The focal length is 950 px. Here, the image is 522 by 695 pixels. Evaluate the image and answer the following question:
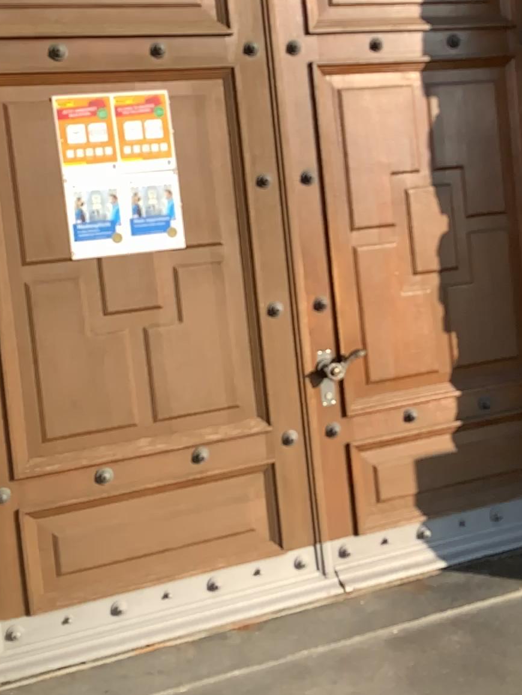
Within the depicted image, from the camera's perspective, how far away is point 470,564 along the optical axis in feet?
13.4

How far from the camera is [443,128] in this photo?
3.94 metres

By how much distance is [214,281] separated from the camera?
12.1ft

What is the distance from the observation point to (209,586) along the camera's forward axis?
3828 mm

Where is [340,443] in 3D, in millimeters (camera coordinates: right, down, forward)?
(326, 389, 3941)

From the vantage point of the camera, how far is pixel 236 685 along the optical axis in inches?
130

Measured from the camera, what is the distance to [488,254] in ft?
13.4

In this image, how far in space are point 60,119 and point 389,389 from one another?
170 cm

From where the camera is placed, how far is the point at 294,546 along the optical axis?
395 cm

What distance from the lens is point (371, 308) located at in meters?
3.92

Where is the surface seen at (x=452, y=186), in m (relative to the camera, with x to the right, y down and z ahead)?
(0.82, -0.68, 3.98)

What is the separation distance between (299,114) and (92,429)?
4.77 feet

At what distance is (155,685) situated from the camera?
3.36 m

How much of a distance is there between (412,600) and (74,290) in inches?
69.2

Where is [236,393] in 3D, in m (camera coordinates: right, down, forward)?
(-0.09, 0.18, 3.78)
